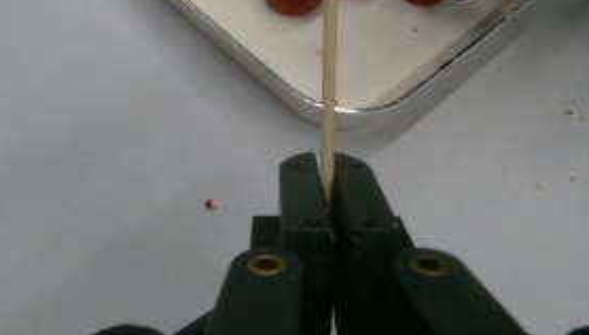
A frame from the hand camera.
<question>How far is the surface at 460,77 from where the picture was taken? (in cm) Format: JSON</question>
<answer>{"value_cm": 20.1}</answer>
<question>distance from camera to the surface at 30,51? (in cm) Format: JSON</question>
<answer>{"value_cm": 17.4}</answer>
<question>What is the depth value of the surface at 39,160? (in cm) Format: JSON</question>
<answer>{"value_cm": 15.0}</answer>
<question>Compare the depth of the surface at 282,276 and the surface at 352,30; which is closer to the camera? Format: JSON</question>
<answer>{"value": "surface at 282,276"}</answer>
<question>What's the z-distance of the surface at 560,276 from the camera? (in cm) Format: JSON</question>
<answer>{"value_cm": 15.5}</answer>
